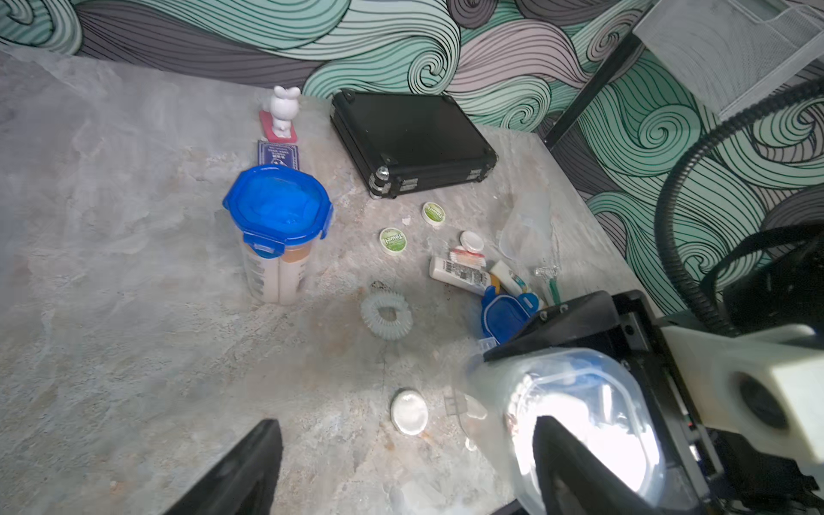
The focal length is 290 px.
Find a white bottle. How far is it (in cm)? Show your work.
Position in the image: (459, 272)
Endpoints: (429, 264), (489, 285)
Apparent span = sqrt((489 - 429)^2 + (285 - 264)^2) = 64 px
True span: about 10.4 cm
Distance from the camera = focal length * true span / apparent span = 290 * 10.4 / 64 = 47.1 cm
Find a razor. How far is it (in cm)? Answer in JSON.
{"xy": [550, 280], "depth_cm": 55.1}
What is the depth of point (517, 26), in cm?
60.9
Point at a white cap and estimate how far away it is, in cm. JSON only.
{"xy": [409, 410], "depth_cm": 34.7}
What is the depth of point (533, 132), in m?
0.85
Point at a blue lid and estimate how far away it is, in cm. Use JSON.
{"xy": [504, 312], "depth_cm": 44.2}
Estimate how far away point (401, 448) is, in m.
0.33
